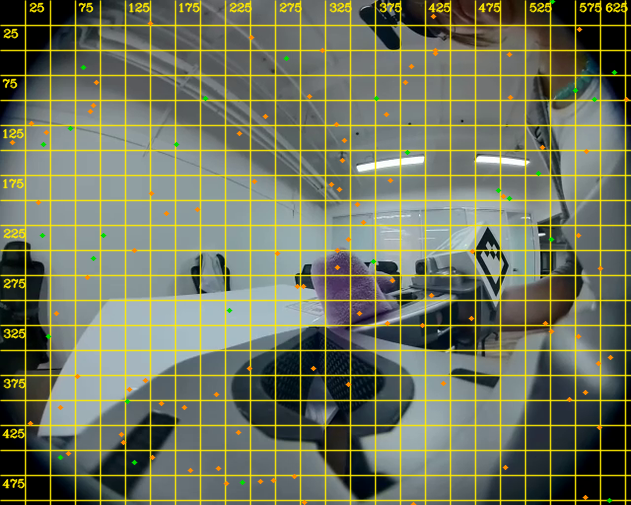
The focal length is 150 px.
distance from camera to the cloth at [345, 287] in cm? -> 12
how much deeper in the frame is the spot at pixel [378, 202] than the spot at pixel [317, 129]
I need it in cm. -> 128
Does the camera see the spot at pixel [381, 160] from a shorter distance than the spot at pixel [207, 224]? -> No.
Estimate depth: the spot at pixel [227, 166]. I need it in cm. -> 170
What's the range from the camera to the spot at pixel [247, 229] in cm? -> 204
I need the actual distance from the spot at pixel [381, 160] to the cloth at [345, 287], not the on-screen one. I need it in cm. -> 312
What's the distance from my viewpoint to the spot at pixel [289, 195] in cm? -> 289
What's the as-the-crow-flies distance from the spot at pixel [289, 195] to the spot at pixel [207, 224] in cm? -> 176
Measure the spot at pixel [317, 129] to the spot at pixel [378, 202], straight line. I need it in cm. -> 226
